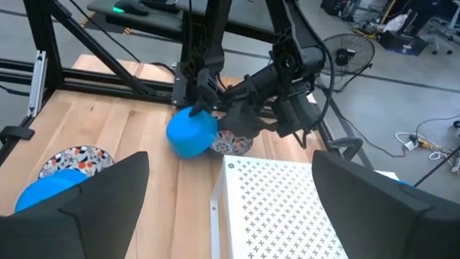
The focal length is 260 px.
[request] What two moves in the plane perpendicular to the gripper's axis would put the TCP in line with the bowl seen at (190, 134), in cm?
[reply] It's 4.6 centimetres left and 16.4 centimetres down in the gripper's frame.
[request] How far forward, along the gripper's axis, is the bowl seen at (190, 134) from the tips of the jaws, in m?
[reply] Roughly 0.389 metres ahead of the tips.
